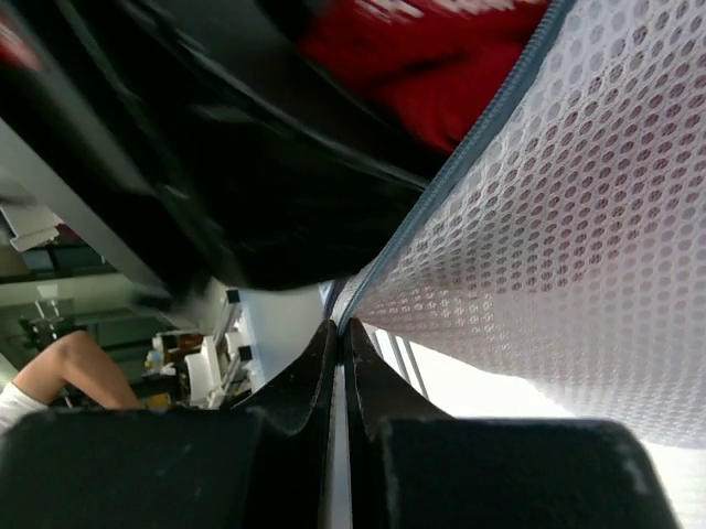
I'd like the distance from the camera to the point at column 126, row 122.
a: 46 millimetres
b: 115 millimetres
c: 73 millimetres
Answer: c
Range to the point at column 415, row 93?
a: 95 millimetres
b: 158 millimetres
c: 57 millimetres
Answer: a
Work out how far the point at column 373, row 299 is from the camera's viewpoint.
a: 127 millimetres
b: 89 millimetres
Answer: a
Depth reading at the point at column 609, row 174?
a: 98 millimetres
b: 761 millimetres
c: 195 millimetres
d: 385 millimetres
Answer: a
